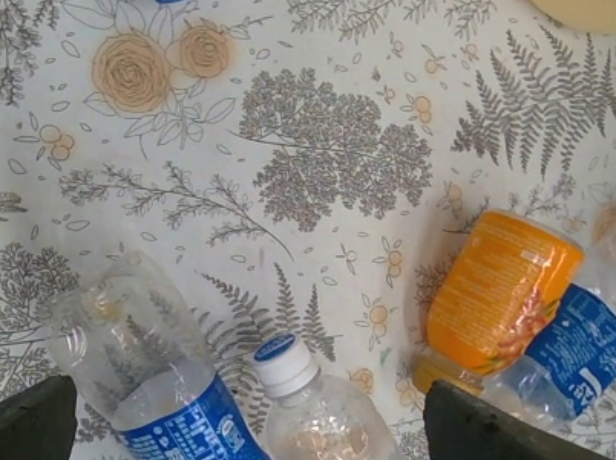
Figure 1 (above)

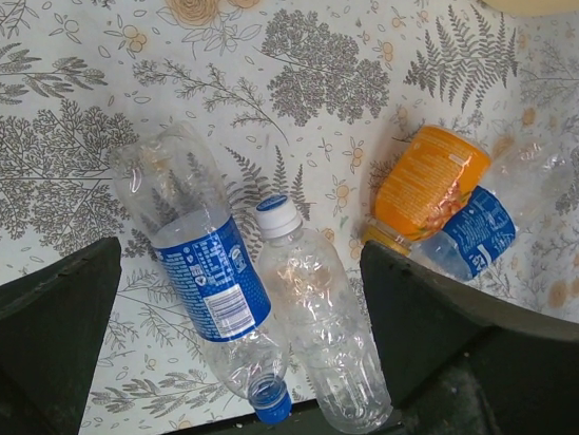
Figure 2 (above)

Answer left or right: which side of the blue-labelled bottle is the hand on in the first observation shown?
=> Right.
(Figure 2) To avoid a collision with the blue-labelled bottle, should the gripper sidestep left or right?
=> Right.
